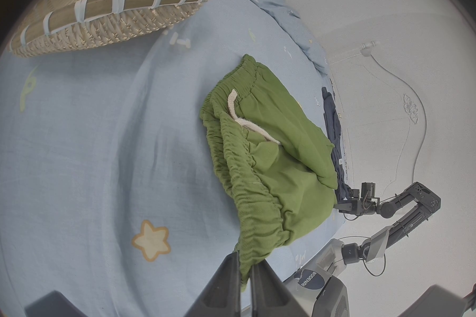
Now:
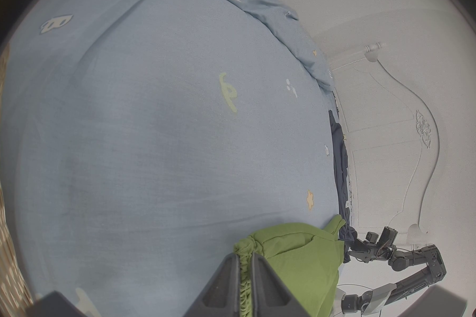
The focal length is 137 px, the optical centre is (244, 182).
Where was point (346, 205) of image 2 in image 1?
[340, 162]
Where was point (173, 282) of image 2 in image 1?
[226, 62]
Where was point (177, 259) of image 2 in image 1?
[230, 58]
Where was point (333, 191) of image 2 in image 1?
[323, 131]
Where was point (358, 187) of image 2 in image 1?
[353, 159]
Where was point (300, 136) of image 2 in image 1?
[291, 73]
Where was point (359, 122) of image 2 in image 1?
[353, 104]
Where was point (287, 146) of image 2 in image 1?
[281, 69]
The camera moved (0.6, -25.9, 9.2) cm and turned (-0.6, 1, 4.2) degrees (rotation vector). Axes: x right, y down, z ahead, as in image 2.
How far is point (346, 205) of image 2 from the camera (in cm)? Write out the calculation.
Same point in image 1: (340, 162)
Lens distortion: too large to triangulate
Estimated depth: about 54.6 cm
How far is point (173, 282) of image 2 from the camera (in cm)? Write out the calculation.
Same point in image 1: (226, 62)
Lens distortion: too large to triangulate
Estimated depth: about 7.8 cm
